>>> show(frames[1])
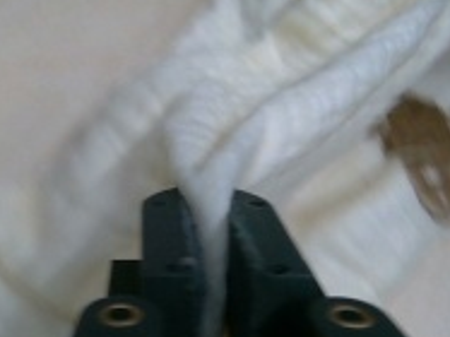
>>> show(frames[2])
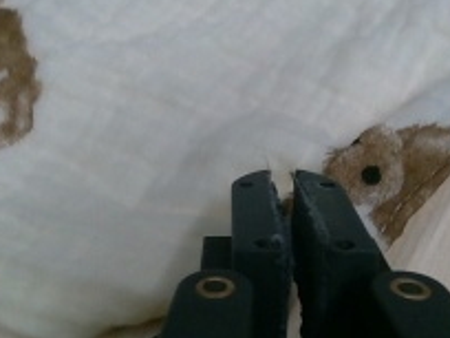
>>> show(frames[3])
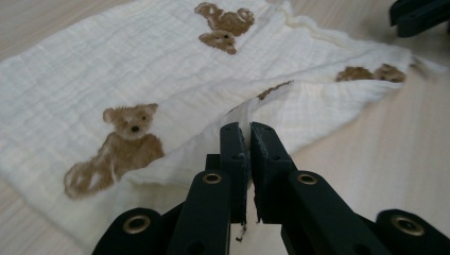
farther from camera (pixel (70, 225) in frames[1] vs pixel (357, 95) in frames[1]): pixel (357, 95) in frames[1]
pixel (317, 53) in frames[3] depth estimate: 231 millimetres
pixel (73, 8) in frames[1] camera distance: 206 millimetres
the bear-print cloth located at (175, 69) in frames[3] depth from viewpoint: 201 millimetres
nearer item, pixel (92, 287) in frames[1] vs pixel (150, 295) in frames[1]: pixel (150, 295) in frames[1]
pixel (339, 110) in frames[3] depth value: 180 millimetres
